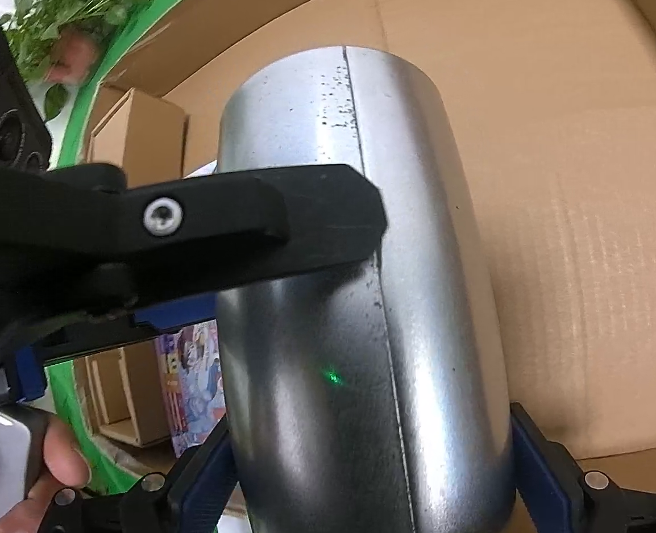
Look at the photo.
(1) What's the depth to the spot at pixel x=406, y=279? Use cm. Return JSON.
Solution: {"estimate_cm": 7.1}
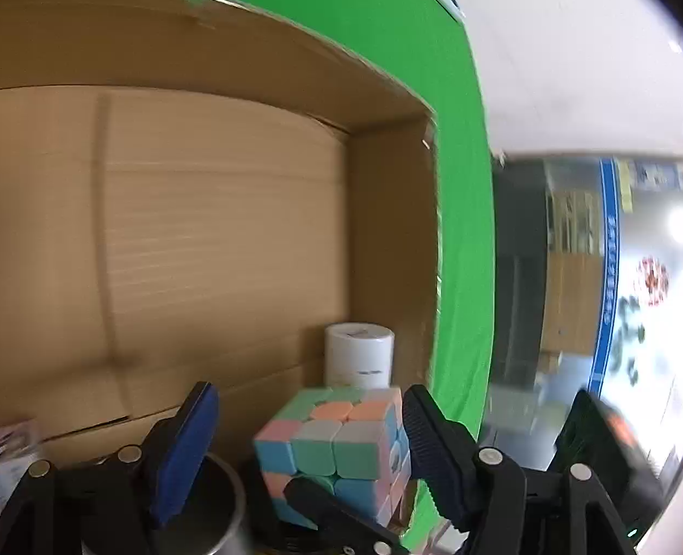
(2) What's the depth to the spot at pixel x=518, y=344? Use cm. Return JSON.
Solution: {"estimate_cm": 214.2}
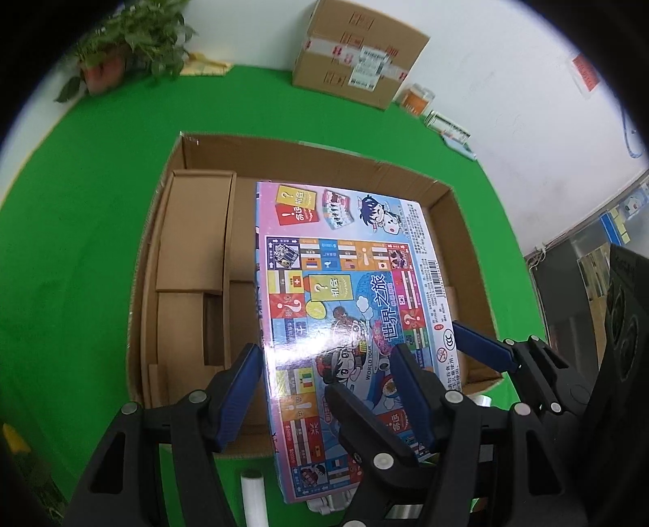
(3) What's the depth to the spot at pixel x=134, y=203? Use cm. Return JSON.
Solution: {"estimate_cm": 26.5}
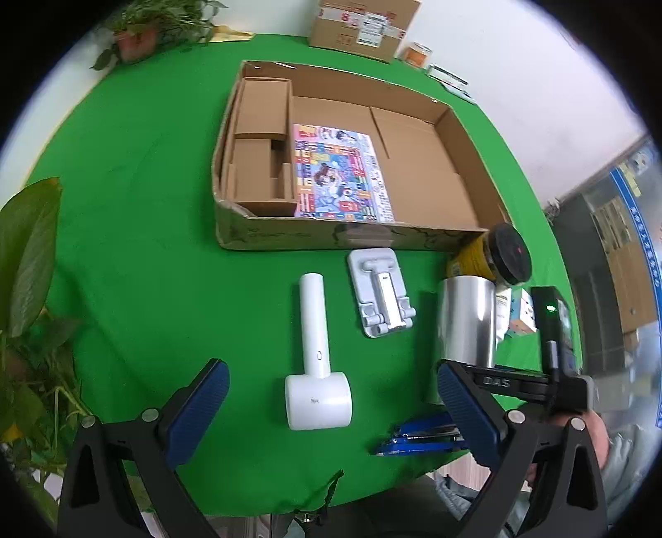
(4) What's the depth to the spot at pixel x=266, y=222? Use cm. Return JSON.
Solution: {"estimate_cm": 22.9}
